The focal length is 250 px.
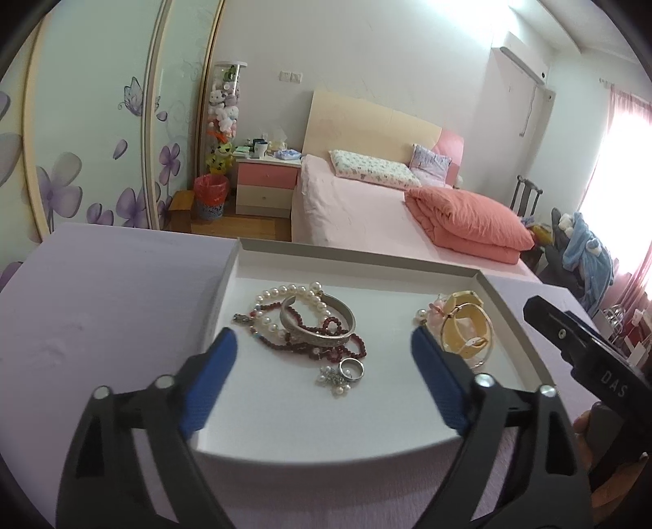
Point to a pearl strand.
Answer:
(292, 287)

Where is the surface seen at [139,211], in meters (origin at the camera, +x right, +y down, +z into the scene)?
(-0.999, -0.295, 1.059)

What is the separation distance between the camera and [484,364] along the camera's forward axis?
21.5cm

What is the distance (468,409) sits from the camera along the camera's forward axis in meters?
0.061

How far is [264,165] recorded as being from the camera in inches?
63.98

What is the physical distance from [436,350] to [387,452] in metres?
0.109

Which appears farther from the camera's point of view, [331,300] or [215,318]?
[331,300]

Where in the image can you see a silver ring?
[353, 369]

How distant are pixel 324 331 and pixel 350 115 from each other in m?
1.988

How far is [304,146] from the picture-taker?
183.4 cm

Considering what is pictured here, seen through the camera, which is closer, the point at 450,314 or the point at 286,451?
the point at 286,451

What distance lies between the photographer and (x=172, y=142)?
4.073 ft

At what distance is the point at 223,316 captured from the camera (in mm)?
197

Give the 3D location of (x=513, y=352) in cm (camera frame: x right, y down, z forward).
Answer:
(22.8, 10.5, 22.6)

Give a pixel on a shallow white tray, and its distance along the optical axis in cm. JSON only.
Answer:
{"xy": [285, 423], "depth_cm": 14.4}

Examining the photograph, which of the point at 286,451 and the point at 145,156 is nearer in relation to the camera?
the point at 286,451

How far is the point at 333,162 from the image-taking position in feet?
5.620

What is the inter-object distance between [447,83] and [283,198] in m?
1.847

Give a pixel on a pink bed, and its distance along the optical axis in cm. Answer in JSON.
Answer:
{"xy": [367, 212], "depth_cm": 124.2}

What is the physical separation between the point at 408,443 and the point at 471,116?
8.867ft

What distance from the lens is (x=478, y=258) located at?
1149 mm

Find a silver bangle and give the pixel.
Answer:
(316, 322)
